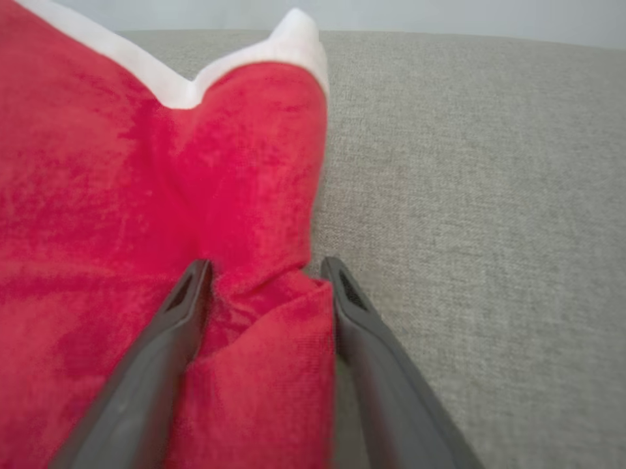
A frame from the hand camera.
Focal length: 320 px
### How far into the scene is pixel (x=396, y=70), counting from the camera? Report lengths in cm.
around 14.1 cm

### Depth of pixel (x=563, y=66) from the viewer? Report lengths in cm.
around 13.7 cm

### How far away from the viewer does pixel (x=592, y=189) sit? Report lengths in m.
around 0.097 m

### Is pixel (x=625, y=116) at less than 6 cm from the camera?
no

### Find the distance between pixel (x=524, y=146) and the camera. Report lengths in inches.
around 4.3 in

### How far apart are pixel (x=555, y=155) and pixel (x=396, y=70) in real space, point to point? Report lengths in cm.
around 6.9 cm

